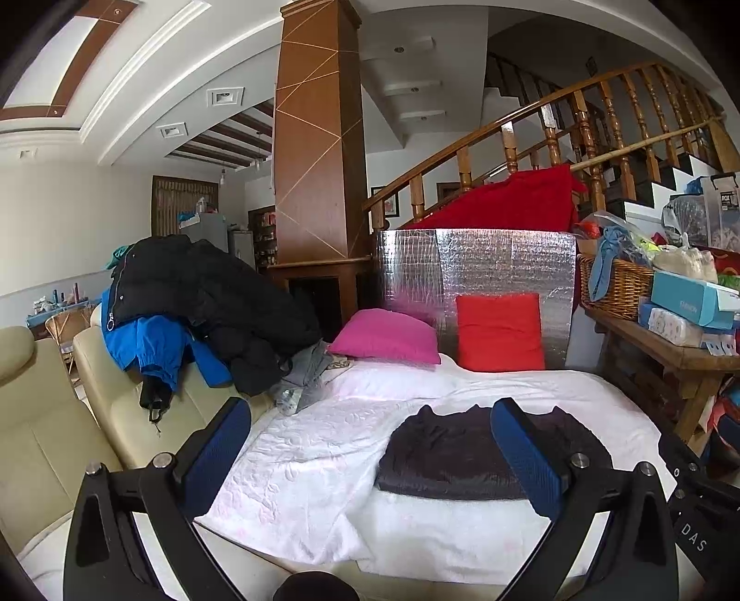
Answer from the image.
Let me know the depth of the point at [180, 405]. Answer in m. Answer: 0.643
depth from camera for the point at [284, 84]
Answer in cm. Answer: 114.4
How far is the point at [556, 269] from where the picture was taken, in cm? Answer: 118.1
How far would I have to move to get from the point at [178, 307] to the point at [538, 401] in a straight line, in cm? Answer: 116.5
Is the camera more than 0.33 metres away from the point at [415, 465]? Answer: Yes
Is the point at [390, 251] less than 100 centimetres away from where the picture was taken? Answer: No
